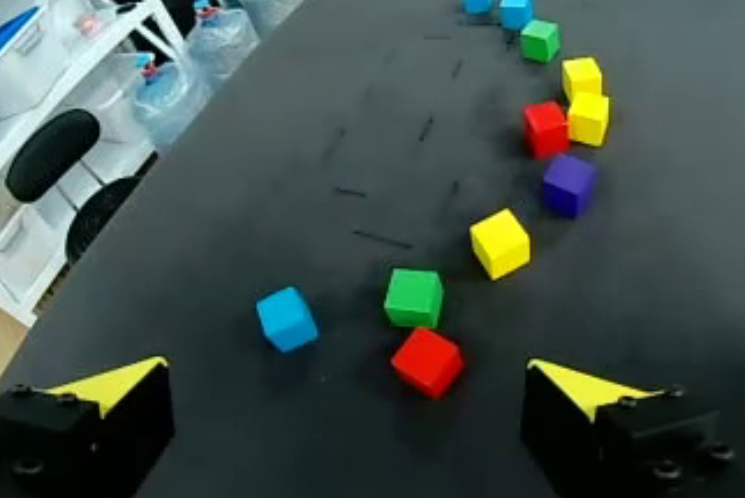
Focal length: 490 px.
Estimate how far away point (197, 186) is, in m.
0.50
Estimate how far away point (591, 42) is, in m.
0.46
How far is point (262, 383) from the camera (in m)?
0.33
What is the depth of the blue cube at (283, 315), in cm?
34.6
